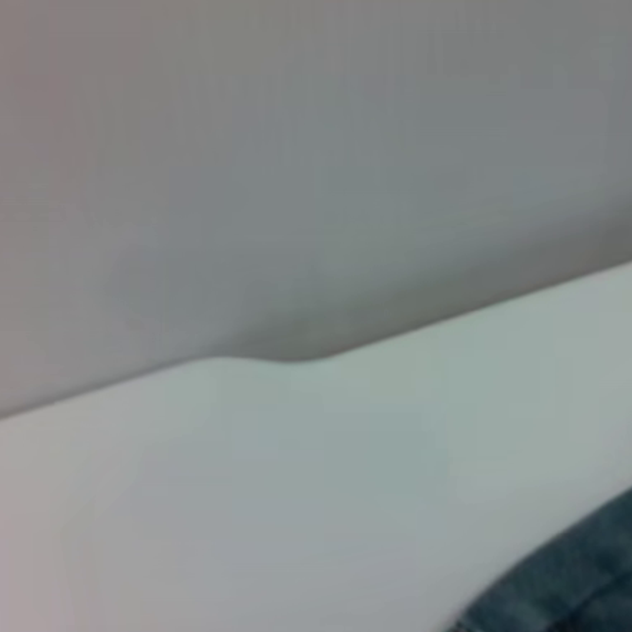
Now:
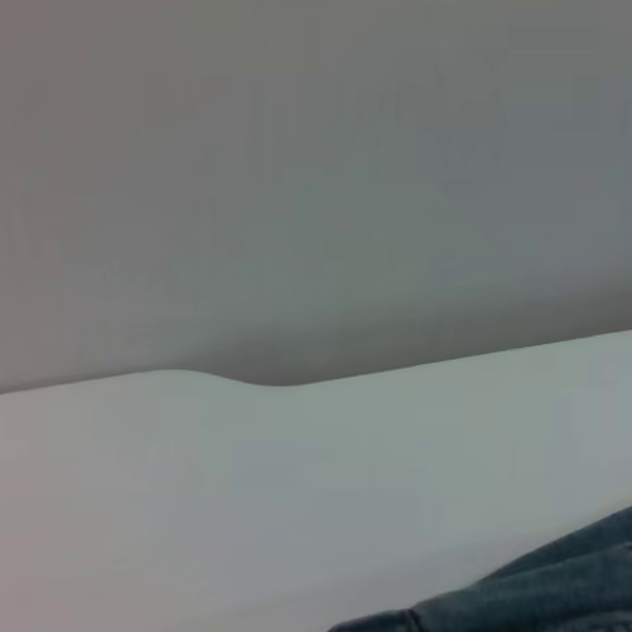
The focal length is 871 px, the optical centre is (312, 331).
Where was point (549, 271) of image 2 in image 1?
[552, 215]
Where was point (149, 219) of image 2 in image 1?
[171, 231]
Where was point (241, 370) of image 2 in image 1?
[273, 348]
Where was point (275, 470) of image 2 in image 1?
[317, 441]
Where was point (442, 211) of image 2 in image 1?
[441, 178]
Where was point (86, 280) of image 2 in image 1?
[122, 291]
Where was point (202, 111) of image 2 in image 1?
[205, 128]
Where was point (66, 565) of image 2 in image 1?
[144, 550]
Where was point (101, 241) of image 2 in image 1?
[130, 256]
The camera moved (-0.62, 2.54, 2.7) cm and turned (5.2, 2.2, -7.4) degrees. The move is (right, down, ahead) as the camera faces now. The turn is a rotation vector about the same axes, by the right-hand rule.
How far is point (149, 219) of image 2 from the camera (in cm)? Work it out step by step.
Same point in image 1: (171, 231)
Lens distortion: small
With the camera's turn undone = (171, 231) rotated by (-5.2, -2.2, 7.4) degrees = (147, 290)
Parallax in y = 290 - 219 = 71 px
Pixels from centre = 290 - 331 = -41 px
Depth = (focal length × move down - pixels from centre × move ahead) / parallax = (871 × 2.54 - (-41) × 2.7) / 71 = (2212.34 - (-110.7)) / 71 = 2323.04 / 71 = 32.7 cm
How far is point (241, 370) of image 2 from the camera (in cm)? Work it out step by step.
Same point in image 1: (273, 348)
Lens distortion: small
With the camera's turn undone = (273, 348) rotated by (-5.2, -2.2, 7.4) degrees = (232, 420)
Parallax in y = 420 - 370 = 50 px
Pixels from centre = 420 - 331 = 89 px
Depth = (focal length × move down - pixels from centre × move ahead) / parallax = (871 × 2.54 - 89 × 2.7) / 50 = (2212.34 - 240.3) / 50 = 1972.04 / 50 = 39.4 cm
